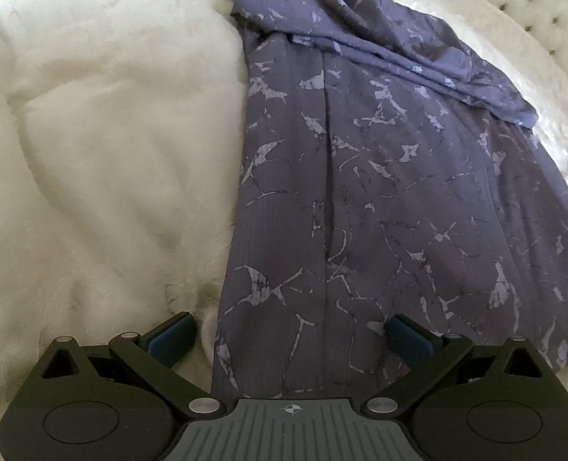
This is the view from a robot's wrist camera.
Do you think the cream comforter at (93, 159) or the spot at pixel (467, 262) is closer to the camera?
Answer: The cream comforter at (93, 159).
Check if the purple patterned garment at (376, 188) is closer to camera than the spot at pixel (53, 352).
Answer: No.
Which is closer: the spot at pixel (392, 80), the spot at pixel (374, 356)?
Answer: The spot at pixel (374, 356).
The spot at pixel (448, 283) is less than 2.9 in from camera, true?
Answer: No.
